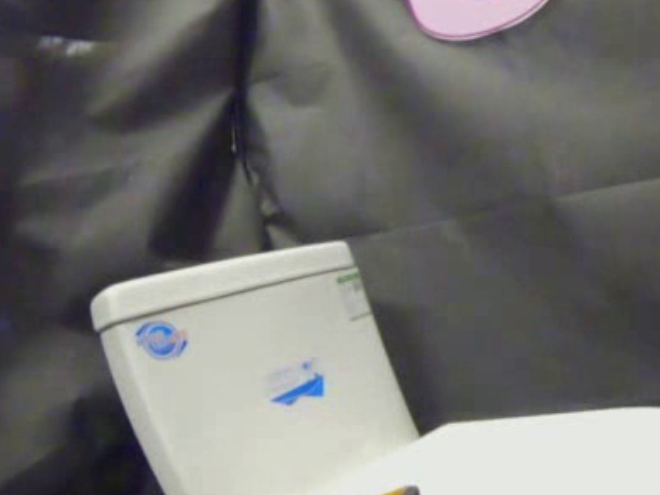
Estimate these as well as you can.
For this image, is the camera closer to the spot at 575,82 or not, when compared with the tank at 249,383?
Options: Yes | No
No

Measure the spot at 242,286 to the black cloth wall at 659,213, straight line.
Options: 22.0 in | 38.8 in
22.0 in

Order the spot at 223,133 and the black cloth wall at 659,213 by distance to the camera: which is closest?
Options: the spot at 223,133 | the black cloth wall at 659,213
the black cloth wall at 659,213

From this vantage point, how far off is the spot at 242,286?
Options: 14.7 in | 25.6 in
25.6 in

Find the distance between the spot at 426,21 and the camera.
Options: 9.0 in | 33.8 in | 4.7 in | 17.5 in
33.8 in

